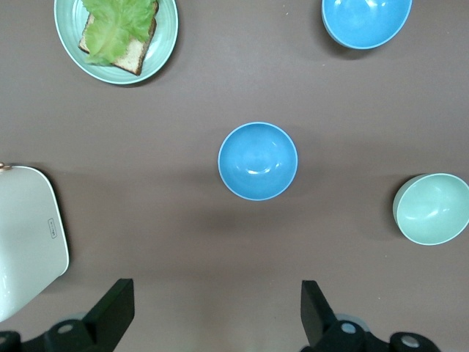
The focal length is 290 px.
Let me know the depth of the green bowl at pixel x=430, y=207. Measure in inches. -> 21.3 in
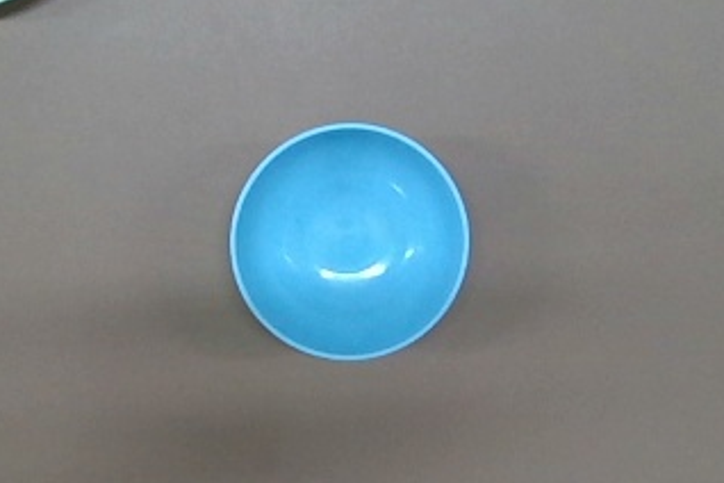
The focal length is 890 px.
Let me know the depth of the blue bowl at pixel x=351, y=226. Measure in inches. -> 21.0 in
